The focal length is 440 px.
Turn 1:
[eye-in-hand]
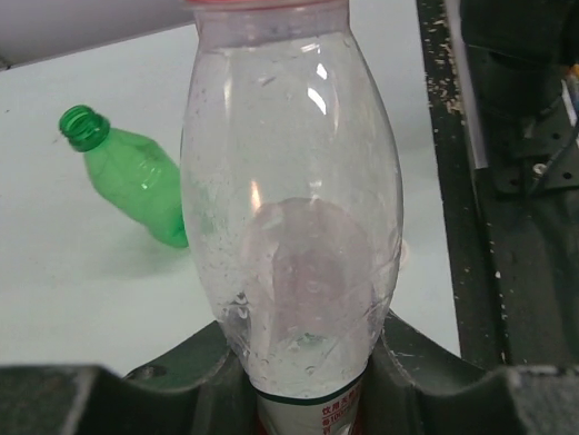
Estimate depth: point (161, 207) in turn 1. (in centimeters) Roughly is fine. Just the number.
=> 37
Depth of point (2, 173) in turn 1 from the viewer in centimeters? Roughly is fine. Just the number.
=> 58
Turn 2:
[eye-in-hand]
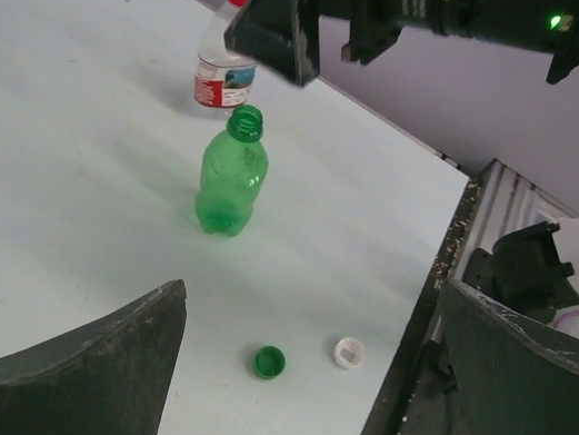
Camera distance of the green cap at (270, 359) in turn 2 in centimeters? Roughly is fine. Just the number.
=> 41
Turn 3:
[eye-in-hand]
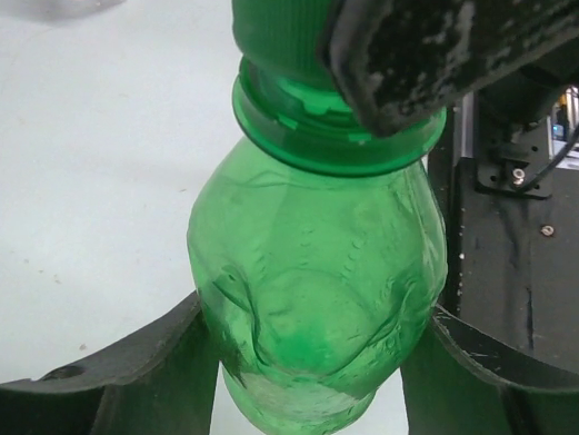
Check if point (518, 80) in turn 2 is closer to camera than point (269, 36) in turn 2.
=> No.
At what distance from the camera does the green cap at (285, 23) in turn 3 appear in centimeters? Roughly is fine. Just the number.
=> 5
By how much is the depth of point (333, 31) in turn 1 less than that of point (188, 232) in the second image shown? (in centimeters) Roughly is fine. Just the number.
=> 40
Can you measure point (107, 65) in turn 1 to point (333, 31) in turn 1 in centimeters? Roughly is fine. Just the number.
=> 64
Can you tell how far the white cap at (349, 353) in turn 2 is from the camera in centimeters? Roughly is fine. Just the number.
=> 44
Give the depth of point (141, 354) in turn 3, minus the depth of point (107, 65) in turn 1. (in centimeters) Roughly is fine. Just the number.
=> -55
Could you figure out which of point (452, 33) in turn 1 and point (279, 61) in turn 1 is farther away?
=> point (452, 33) in turn 1
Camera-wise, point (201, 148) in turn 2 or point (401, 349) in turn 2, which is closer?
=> point (401, 349) in turn 2
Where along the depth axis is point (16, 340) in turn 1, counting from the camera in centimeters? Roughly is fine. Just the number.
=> 44
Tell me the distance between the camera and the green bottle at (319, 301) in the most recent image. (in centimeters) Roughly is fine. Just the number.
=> 8
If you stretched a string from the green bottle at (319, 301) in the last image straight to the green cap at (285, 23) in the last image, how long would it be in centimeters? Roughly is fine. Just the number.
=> 5
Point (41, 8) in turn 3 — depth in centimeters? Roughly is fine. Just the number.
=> 46
